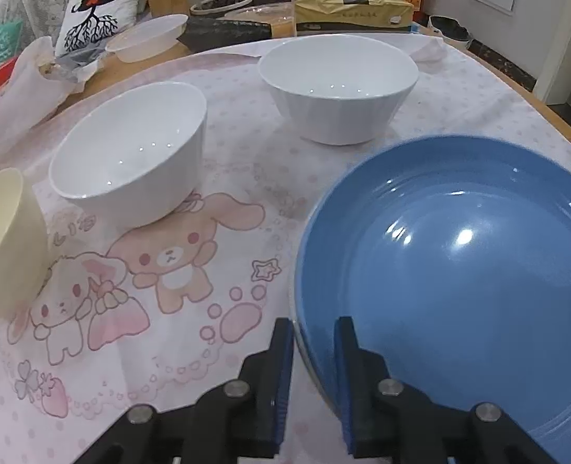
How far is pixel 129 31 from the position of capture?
426 millimetres

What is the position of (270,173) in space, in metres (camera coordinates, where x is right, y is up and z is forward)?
(-0.011, 0.041, 0.223)

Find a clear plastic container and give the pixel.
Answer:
(149,38)

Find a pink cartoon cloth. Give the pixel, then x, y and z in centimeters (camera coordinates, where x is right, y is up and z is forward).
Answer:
(133, 282), at (-9.4, -3.0, 18.1)

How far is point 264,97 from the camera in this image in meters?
0.285

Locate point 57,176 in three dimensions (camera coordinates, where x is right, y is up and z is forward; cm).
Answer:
(-15.0, 3.7, 16.8)

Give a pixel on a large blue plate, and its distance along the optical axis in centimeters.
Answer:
(463, 276), 15.4 centimeters

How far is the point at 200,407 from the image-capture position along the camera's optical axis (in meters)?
0.068

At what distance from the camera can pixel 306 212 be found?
20.0 centimetres

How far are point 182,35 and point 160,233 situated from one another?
36.2 centimetres

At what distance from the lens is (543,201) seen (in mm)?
159

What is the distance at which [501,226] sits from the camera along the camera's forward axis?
0.164m

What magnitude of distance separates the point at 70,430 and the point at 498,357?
0.784 feet

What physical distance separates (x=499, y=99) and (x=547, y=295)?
0.791 ft

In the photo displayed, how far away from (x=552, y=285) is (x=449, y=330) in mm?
78

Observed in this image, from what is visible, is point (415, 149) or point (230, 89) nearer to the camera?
point (415, 149)

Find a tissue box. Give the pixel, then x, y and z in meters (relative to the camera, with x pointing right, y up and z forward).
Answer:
[353,12], at (0.077, 0.273, 0.322)

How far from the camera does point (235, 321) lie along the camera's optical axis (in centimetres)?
16.2

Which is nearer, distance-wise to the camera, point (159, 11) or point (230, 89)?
point (230, 89)

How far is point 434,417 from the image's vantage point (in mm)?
59

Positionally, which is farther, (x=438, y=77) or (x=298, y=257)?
(x=438, y=77)
